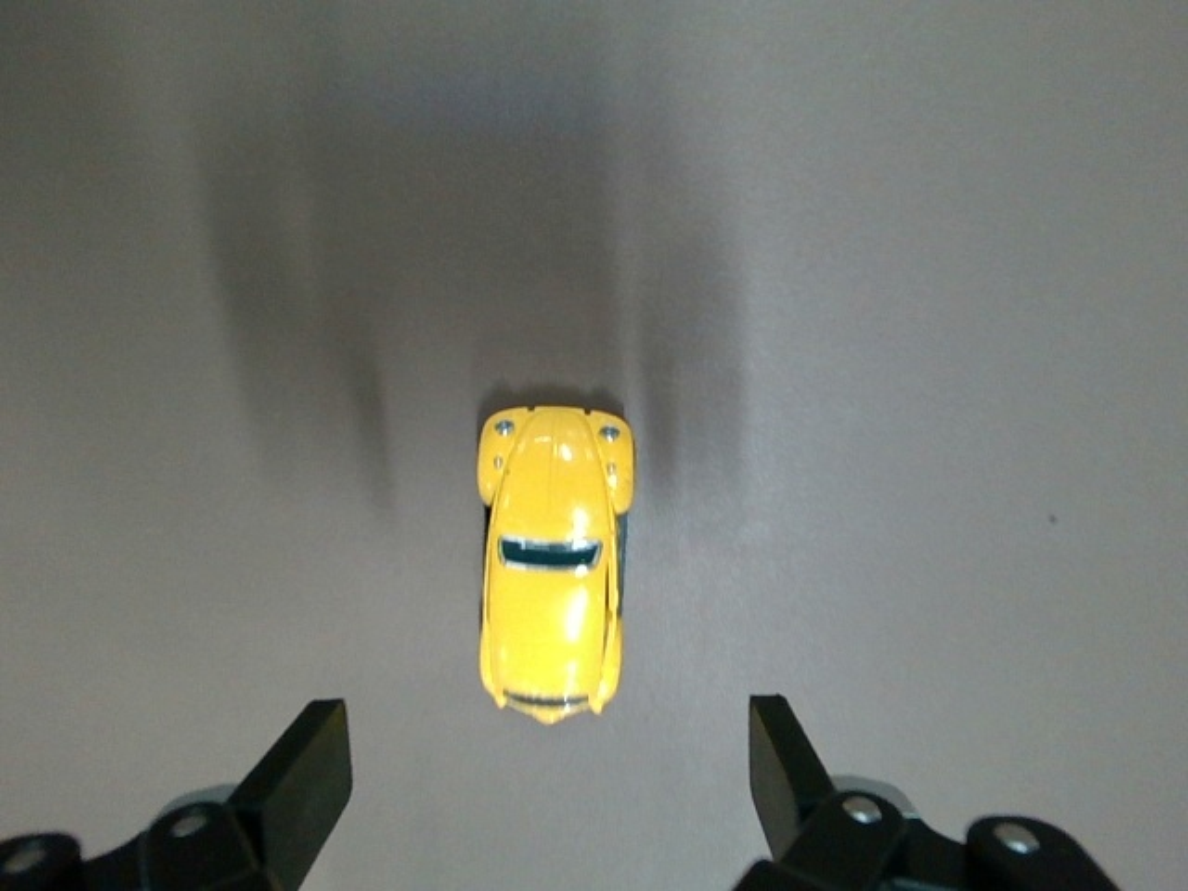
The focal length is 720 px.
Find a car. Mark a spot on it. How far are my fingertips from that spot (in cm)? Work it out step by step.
Where the fingertips would meet: pixel (551, 710), depth: about 16.4 cm
Car: pixel (552, 576), depth: about 19.5 cm
Forward = object depth - fingertip depth = 19.5 - 16.4 = 3.1 cm
Right of the fingertips: about -0.2 cm
Down from the fingertips: about -2.5 cm
Distance = sqrt(forward^2 + right^2 + down^2) = sqrt(3.1^2 + (-0.2)^2 + (-2.5)^2) = 4.0 cm
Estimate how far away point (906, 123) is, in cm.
20.1
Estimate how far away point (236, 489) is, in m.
0.228
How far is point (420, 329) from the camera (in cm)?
21.5
